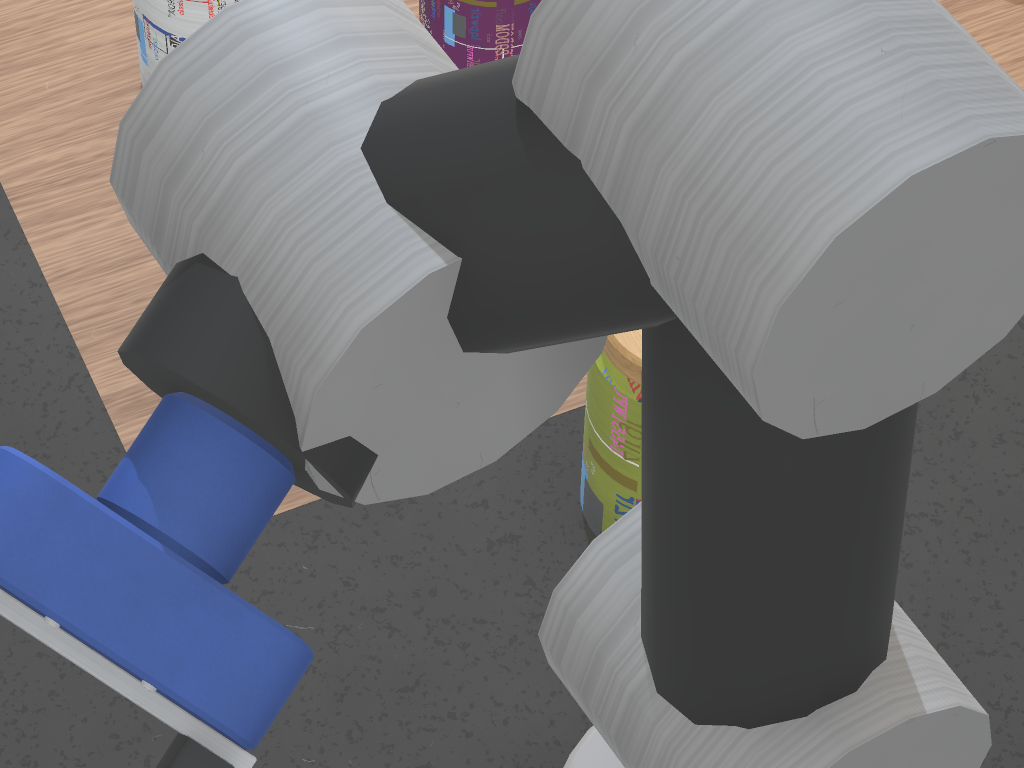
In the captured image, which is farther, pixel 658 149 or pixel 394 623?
pixel 394 623

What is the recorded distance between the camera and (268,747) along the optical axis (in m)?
1.287

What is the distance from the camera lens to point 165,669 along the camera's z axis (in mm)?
957

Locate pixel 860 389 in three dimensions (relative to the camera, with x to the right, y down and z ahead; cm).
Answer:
(9.4, 0.1, 89.6)

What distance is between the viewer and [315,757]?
1284 millimetres

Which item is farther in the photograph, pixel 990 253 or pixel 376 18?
pixel 376 18

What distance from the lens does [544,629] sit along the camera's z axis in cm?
115.6

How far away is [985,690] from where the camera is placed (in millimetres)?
1308

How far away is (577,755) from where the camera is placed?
1.247 metres

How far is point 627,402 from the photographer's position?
49.41 inches

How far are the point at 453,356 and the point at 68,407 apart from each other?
0.453 meters

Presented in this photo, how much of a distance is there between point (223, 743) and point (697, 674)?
17.3 cm

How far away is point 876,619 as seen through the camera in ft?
3.485

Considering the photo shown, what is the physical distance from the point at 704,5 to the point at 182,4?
573 millimetres

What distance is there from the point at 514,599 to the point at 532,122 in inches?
17.57

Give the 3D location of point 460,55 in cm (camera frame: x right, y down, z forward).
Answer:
(-2.3, -14.4, 145.3)

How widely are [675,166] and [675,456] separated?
0.474ft

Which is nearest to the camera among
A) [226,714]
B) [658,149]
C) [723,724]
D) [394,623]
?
[658,149]

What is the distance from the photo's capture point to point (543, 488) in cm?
136.3

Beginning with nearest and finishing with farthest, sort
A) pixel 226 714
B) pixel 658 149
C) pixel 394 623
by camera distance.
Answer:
pixel 658 149, pixel 226 714, pixel 394 623

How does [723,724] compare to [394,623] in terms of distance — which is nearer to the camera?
[723,724]

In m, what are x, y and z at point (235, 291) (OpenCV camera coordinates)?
(-0.080, -0.027, 0.958)

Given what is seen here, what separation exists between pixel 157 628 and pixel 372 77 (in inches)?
6.79
